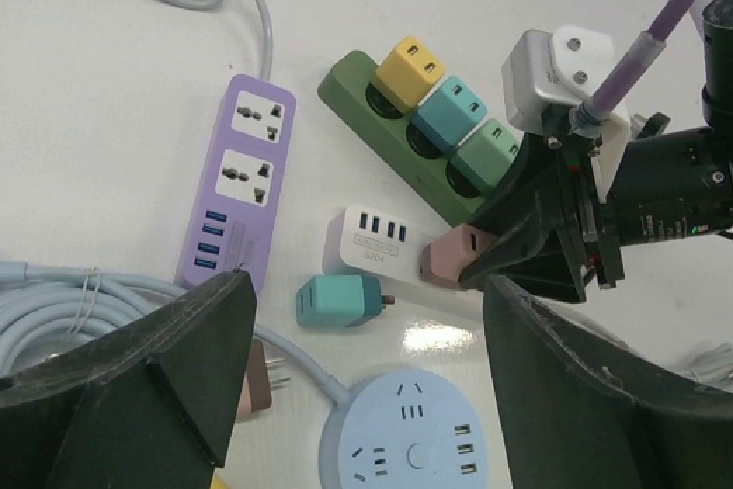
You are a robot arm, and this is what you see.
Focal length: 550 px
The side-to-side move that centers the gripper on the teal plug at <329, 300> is 0.030 meters left.
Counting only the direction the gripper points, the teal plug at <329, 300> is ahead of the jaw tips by 0.094 meters.
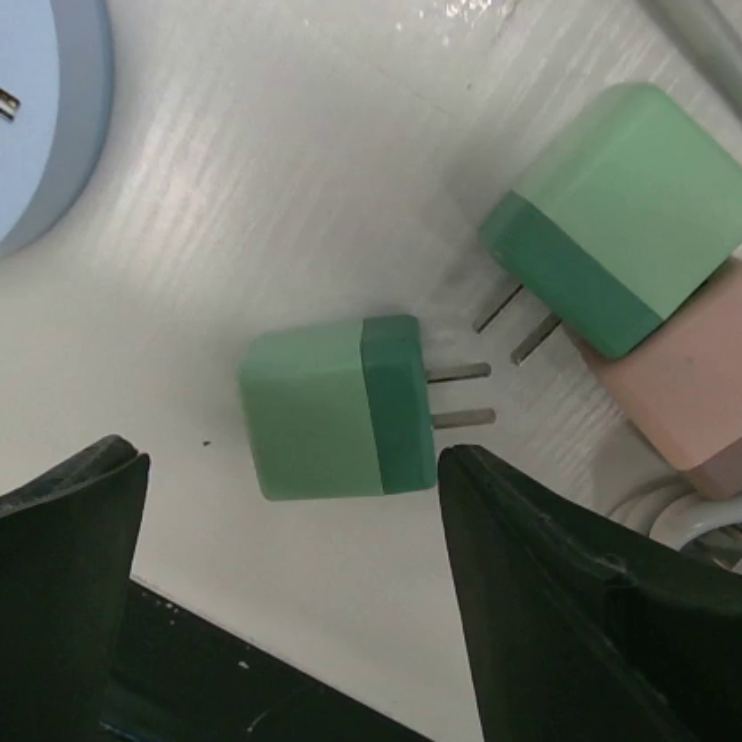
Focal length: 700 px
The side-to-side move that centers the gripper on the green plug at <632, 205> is 0.070 meters right.
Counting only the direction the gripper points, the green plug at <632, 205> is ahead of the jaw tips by 0.035 meters.
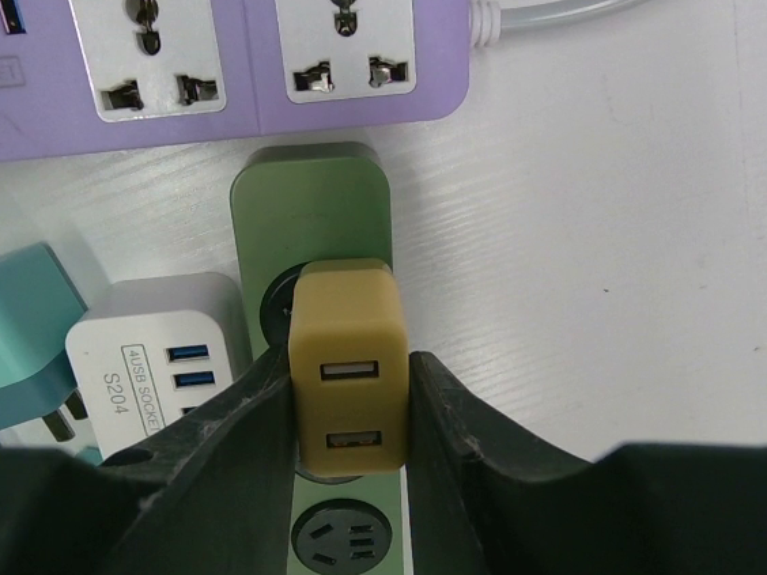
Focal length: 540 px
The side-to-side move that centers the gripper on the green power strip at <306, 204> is 0.013 meters left.
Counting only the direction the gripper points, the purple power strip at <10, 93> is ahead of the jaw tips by 0.041 meters.
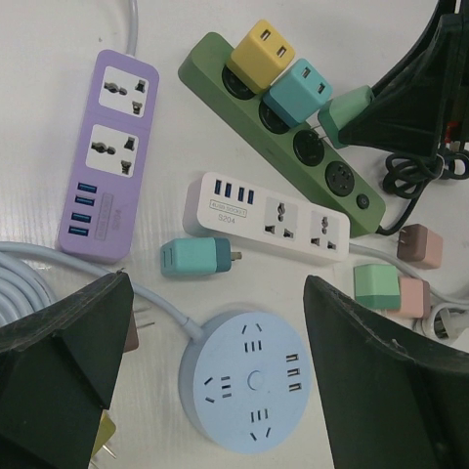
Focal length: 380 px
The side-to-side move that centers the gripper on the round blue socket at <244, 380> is 0.017 meters right.
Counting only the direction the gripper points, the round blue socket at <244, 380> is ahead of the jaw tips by 0.019 meters.
